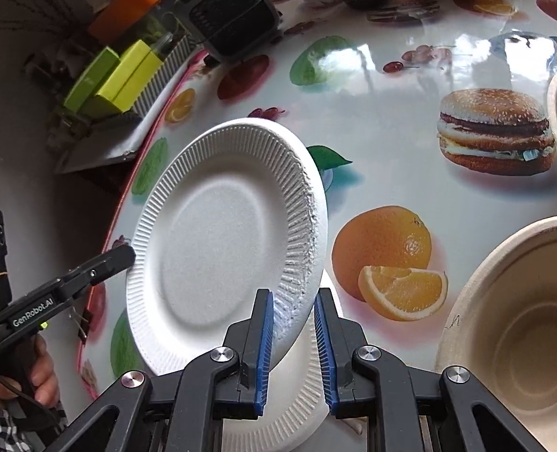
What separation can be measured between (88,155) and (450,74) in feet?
2.69

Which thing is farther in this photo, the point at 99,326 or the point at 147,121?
the point at 147,121

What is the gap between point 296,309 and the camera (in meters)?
0.12

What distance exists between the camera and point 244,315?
14.6 centimetres

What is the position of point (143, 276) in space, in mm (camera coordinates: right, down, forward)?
(-103, 39, 204)

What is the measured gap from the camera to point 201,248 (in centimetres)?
18.2

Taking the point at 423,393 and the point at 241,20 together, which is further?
the point at 241,20

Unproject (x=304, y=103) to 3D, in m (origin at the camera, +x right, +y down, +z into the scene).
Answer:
(0.024, -0.119, 0.265)

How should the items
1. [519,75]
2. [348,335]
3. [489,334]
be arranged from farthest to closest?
[519,75] > [489,334] > [348,335]

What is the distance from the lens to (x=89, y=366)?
30.6cm

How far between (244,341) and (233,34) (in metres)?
0.39

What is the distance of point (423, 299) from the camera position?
15.0 cm

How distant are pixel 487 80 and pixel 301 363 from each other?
10.08 inches

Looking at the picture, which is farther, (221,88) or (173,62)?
(173,62)

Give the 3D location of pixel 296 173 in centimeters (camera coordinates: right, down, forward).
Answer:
(0.9, -2.6, 14.1)

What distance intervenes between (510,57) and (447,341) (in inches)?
9.79

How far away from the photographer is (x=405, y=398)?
0.06m

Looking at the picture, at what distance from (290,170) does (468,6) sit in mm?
311

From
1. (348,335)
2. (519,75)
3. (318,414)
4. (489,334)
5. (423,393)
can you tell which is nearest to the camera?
(423,393)

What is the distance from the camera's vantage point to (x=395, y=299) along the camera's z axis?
6.27 inches

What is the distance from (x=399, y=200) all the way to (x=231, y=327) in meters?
0.14

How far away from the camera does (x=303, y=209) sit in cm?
13.4

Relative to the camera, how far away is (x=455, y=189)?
16.2 centimetres
